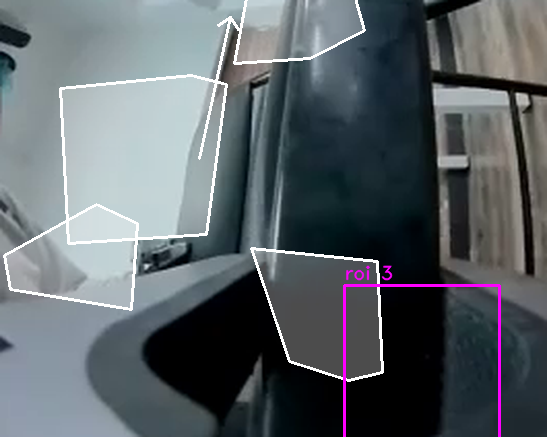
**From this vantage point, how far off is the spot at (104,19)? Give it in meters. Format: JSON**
{"answer_m": 2.15}

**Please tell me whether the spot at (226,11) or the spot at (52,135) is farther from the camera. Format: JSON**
{"answer": "spot at (52,135)"}

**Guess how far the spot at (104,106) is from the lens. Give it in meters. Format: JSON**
{"answer_m": 2.09}

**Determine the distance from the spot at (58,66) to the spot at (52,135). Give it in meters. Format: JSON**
{"answer_m": 0.75}

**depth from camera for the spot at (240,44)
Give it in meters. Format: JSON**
{"answer_m": 1.90}

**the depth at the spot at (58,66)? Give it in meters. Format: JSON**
{"answer_m": 2.44}

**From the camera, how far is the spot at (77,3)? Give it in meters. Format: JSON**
{"answer_m": 1.94}

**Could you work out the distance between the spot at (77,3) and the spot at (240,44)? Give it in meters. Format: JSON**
{"answer_m": 1.47}

